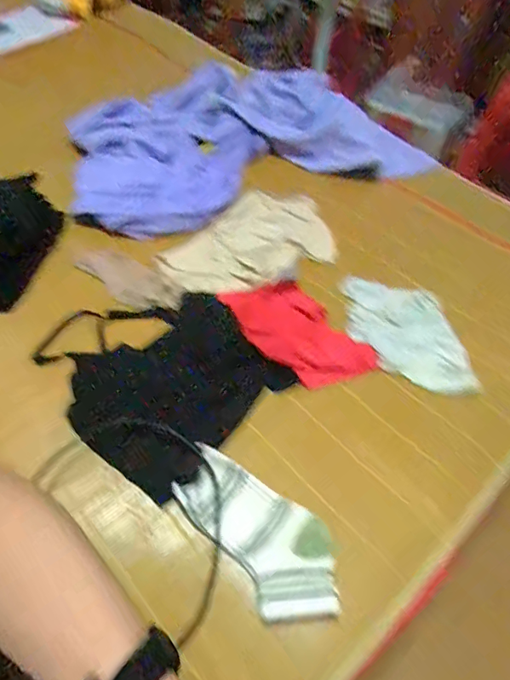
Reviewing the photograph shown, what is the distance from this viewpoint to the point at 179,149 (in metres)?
0.899

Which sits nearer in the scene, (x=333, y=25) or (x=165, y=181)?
(x=165, y=181)

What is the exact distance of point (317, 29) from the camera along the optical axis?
1724 millimetres

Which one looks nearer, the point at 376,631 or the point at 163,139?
the point at 376,631

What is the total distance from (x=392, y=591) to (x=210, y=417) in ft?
0.908

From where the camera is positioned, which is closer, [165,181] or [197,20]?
[165,181]

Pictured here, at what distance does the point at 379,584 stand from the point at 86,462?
33.8 cm

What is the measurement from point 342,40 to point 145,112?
1.201 metres

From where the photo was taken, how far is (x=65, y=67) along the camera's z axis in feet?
4.587

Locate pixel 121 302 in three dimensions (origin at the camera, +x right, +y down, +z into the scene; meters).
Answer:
(-0.189, -0.054, 0.673)

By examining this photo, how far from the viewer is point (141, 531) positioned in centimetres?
48.9

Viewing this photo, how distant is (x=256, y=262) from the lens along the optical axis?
2.436 feet

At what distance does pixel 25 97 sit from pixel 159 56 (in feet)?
1.524

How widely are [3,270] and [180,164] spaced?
1.176 ft

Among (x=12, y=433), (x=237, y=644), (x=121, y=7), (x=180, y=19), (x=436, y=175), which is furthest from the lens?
(x=180, y=19)

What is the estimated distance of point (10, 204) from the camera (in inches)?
29.09

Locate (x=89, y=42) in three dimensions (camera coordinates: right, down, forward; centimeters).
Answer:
(-48.7, -87.8, 140.0)

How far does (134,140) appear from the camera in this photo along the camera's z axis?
0.864 meters

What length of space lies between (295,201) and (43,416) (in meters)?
0.548

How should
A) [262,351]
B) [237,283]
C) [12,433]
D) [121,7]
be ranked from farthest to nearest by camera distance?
[121,7] > [237,283] > [262,351] > [12,433]

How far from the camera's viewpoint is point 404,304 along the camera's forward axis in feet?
2.358

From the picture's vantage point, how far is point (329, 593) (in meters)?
0.455

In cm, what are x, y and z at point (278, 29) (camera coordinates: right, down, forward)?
(8.7, -112.9, 172.5)
